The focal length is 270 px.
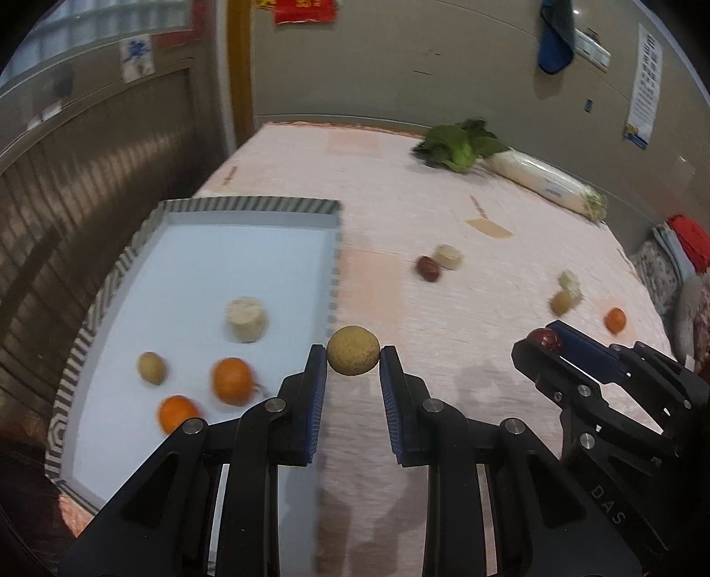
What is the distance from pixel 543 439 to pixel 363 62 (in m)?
0.818

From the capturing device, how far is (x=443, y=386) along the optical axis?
19.7 centimetres

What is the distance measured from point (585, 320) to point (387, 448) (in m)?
0.291

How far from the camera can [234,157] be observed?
42.1 centimetres

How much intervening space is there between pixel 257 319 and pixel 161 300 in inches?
4.55

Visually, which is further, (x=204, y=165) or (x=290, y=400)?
(x=204, y=165)

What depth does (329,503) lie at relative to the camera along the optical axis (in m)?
0.138

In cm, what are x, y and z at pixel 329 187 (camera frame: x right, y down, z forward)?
(-3.0, -14.5, 36.4)

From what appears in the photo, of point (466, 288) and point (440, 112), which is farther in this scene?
point (440, 112)

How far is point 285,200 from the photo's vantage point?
0.274 m

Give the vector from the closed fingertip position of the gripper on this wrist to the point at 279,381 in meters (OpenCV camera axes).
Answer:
(-0.053, 0.032, 0.059)

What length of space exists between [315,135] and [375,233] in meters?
0.339

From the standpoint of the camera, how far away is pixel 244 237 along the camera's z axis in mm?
280

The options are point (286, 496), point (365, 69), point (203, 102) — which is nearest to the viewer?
point (286, 496)

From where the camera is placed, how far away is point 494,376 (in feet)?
0.667

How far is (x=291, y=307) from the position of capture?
9.11 inches

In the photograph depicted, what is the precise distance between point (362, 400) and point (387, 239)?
18.0 cm

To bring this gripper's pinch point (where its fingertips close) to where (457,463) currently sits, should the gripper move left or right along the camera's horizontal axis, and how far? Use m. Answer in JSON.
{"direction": "right", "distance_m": 0.026}

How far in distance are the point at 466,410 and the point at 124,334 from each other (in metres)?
0.308

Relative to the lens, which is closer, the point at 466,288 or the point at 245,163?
the point at 466,288

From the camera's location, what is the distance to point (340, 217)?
0.854 feet

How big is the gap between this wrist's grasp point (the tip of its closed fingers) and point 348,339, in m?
0.018

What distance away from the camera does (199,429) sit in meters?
0.062

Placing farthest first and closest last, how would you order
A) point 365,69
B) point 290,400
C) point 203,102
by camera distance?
1. point 365,69
2. point 203,102
3. point 290,400

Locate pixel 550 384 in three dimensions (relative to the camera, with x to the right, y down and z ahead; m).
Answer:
(0.093, 0.044, 0.097)

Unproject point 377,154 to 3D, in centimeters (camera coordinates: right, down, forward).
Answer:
(4.8, -24.7, 45.4)

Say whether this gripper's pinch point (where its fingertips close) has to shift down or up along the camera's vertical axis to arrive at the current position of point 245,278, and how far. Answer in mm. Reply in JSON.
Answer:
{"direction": "up", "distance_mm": 46}
